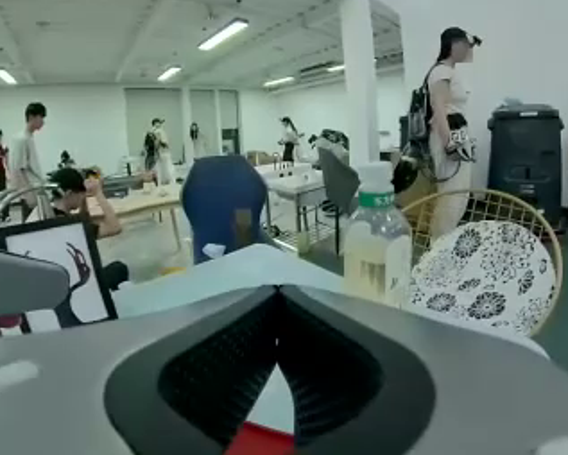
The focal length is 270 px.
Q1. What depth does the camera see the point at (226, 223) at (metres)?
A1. Approx. 1.246 metres.

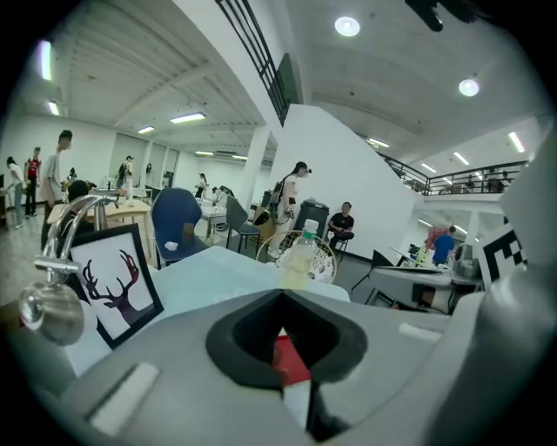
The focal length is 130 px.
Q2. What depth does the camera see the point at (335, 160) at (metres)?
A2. Approx. 2.752 metres.

